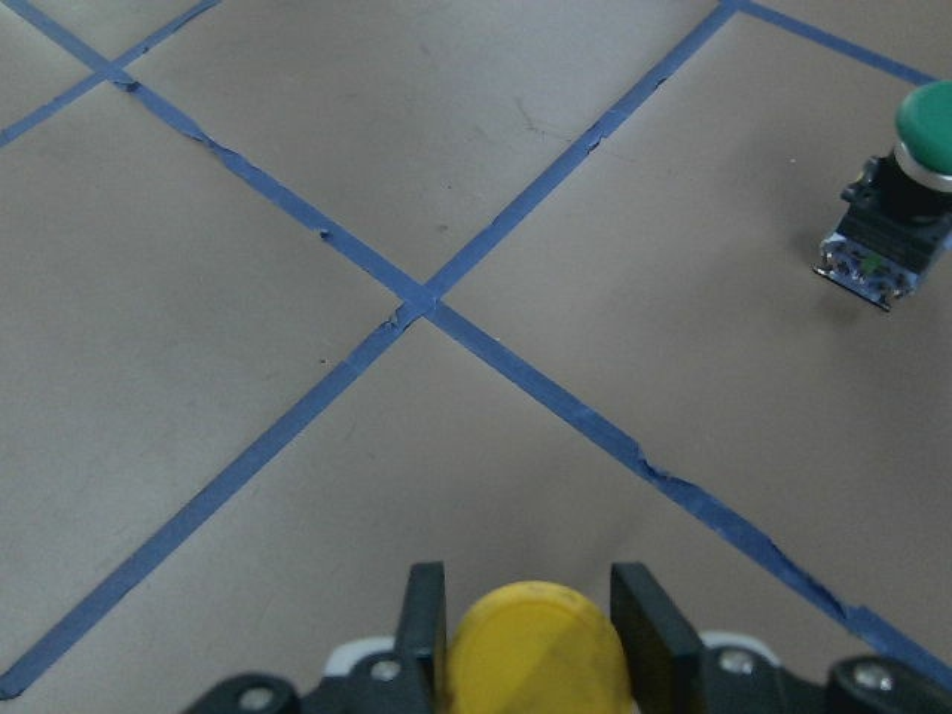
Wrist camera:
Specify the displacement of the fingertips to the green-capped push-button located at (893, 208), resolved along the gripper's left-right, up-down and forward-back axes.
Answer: Right by 13.0 cm, up by 9.9 cm, forward by 8.8 cm.
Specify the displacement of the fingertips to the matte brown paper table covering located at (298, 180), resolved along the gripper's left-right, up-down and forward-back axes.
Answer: Left by 9.7 cm, up by 12.1 cm, forward by 17.8 cm.
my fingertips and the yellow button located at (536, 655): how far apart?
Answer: 2.1 cm.
